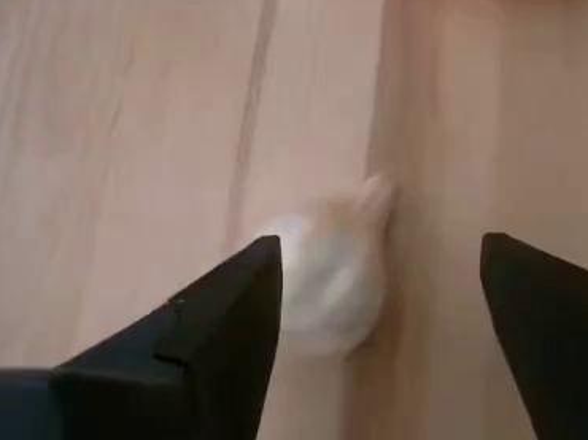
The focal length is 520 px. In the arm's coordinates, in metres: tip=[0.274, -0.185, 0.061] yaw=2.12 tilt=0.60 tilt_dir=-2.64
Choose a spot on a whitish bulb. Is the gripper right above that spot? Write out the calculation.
Whitish bulb: at (332, 269)
Where the gripper would land: (366, 271)
Error right in the picture ≈ -0.009 m
Error up in the picture ≈ 0.001 m
Picture right, in the arm's axes = (cos(yaw), sin(yaw)) = (cos(2.12), sin(2.12)) = (-0.522, 0.853)
Picture up, in the arm's axes = (-sin(yaw), cos(yaw)) = (-0.853, -0.522)
Move = error right × picture right + error up × picture up = -0.009 × (-0.522, 0.853) + 0.001 × (-0.853, -0.522) = (0.004, -0.008) m
Target = tip + move = (0.274, -0.185) + (0.004, -0.008) = (0.278, -0.193) m
Distance to move = √(0.004² + (-0.008)²) = 0.009 m
Lined up (within 0.02 m)? 0.009 < 0.02, so yes
